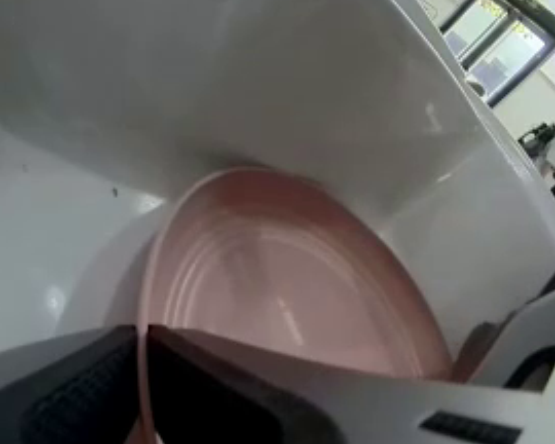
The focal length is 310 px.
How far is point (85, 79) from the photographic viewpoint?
0.338 ft

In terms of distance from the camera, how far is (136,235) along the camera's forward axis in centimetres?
13.9

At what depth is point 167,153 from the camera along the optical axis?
0.508 ft

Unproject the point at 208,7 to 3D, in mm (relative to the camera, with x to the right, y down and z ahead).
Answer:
(-22, -89, 109)

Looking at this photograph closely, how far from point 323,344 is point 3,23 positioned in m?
0.237

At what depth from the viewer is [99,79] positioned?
0.350ft

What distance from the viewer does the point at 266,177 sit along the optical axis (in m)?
0.196

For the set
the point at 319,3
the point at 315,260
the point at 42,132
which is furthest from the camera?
the point at 315,260

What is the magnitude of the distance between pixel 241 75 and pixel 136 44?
2.12 inches

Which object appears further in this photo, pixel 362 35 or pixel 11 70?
pixel 362 35

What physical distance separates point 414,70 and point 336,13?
7.9 centimetres

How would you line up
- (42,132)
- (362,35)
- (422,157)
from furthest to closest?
(422,157) > (362,35) > (42,132)

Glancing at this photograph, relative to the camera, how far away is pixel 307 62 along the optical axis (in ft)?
0.504

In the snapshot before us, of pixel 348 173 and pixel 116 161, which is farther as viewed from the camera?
pixel 348 173

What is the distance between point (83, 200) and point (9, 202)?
0.036 m

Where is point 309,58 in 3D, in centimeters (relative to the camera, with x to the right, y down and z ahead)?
(2.1, -8.1, 15.2)

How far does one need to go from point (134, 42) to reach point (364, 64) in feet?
0.420

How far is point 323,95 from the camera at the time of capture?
17.5cm

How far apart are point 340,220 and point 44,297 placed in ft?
0.674

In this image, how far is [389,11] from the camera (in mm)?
154

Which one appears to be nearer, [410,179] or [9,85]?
[9,85]

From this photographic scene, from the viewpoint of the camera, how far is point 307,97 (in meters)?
0.171

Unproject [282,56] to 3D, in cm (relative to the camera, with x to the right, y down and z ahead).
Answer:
(0.7, -8.0, 14.5)
